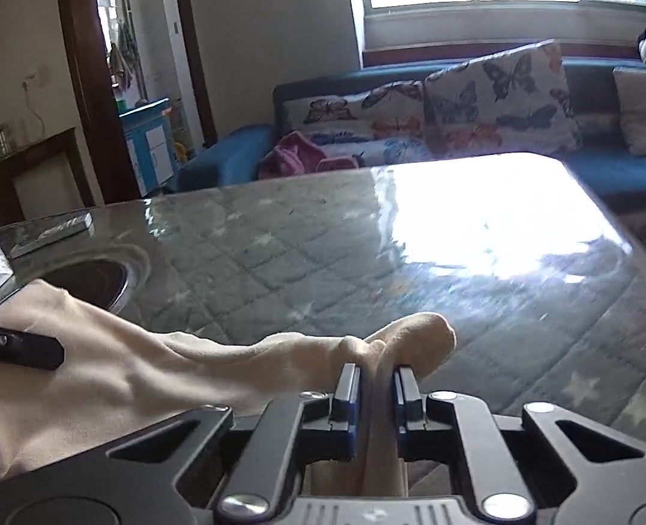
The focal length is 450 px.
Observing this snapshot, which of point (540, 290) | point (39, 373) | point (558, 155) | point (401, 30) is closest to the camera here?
point (39, 373)

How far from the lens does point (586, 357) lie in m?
0.230

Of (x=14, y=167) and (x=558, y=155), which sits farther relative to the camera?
(x=14, y=167)

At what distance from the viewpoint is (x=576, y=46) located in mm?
1970

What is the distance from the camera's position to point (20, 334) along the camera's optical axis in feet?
0.668

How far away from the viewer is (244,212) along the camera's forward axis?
56.7cm

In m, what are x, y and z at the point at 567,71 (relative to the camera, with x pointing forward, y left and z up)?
(1.623, -1.044, 0.851)

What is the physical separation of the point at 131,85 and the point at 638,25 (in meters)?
3.951

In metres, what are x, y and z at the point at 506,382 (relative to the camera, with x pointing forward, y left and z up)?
(0.231, -0.102, -0.068)

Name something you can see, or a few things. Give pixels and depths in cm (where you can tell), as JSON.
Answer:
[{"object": "remote", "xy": [54, 229], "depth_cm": 67.0}, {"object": "table", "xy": [434, 260], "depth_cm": 36.7}, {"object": "garment", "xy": [134, 367]}]

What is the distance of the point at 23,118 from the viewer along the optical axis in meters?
2.305

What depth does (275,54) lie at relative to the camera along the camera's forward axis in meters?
1.974

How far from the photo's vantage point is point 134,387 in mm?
211

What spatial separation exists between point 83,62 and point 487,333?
2.681 metres

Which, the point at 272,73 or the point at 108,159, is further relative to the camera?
the point at 108,159

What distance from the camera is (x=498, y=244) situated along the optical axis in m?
0.371

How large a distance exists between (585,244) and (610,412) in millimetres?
195

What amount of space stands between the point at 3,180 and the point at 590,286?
244.4 cm
